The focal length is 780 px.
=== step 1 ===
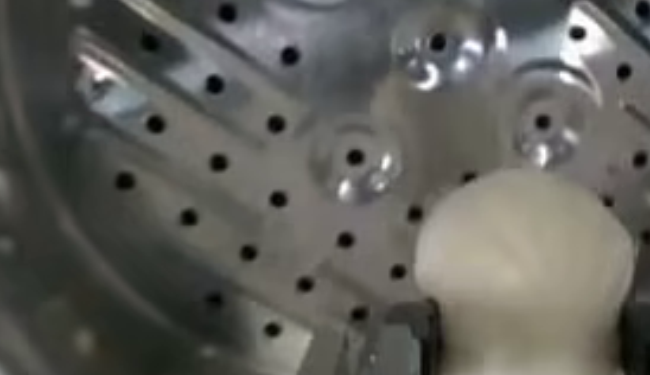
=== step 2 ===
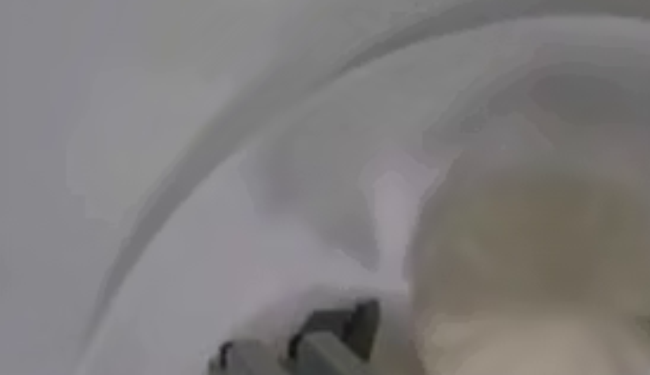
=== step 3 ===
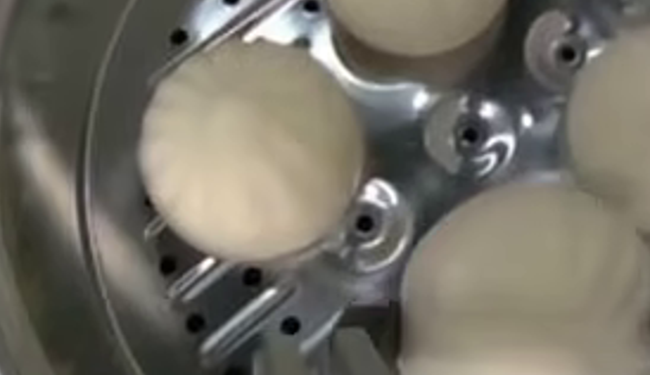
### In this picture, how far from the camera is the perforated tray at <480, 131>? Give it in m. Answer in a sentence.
Looking through the camera, the perforated tray at <480, 131> is about 0.290 m away.

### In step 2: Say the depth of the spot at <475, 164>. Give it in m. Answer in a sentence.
The spot at <475, 164> lies at roughly 0.241 m from the camera.

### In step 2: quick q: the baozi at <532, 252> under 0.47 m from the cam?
yes

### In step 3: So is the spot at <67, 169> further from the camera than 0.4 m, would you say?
no

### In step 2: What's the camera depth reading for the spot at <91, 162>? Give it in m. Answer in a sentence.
The range from the camera to the spot at <91, 162> is 0.271 m.

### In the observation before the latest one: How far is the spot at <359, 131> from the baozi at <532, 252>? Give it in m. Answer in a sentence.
The straight-line distance between the spot at <359, 131> and the baozi at <532, 252> is 0.064 m.

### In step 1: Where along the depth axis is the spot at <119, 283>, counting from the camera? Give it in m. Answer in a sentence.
The z-distance from the camera to the spot at <119, 283> is 0.303 m.

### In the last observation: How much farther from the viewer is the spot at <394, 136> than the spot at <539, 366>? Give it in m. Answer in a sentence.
From the viewpoint, the spot at <394, 136> is farther than the spot at <539, 366> by approximately 0.086 m.

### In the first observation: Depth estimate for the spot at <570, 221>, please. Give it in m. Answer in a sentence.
The photo places the spot at <570, 221> at a depth of 0.226 m.

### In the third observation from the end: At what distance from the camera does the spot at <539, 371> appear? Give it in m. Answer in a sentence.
From the lens, the spot at <539, 371> is about 0.218 m away.

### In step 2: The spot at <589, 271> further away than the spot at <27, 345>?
no

